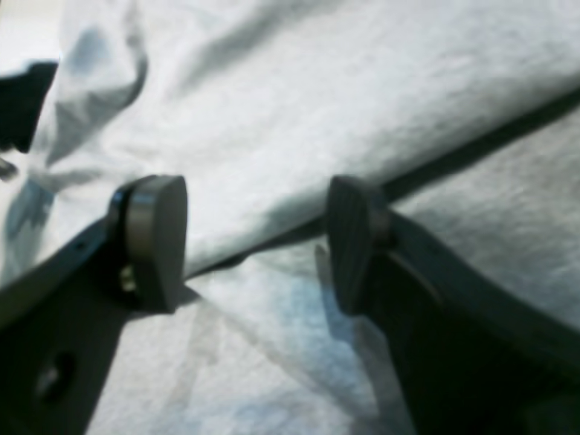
The estimated depth of the spot at pixel (501, 119) from the camera is 13.5 centimetres.
The estimated depth of the spot at pixel (205, 147) from the camera is 20.1 centimetres.
The estimated depth of the spot at pixel (335, 388) from the camera is 14.5 centimetres.
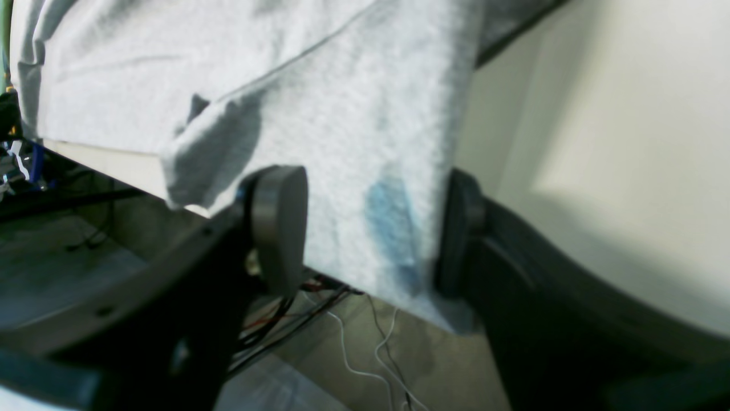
The estimated depth of the spot at pixel (102, 304) from the camera is 5.5 centimetres.
The estimated depth of the spot at pixel (174, 274) from the camera is 6.3 centimetres.
The estimated depth of the spot at pixel (674, 339) from the camera is 4.6 centimetres.
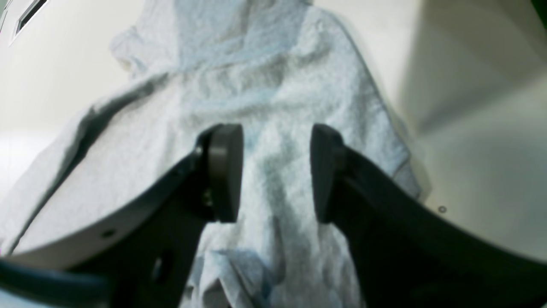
The estimated depth of the spot at pixel (373, 149) from the camera is 18.9 centimetres.
The estimated depth of the spot at pixel (275, 21) from the camera is 23.8 centimetres.
The estimated depth of the spot at pixel (492, 120) from the camera is 16.3 centimetres.
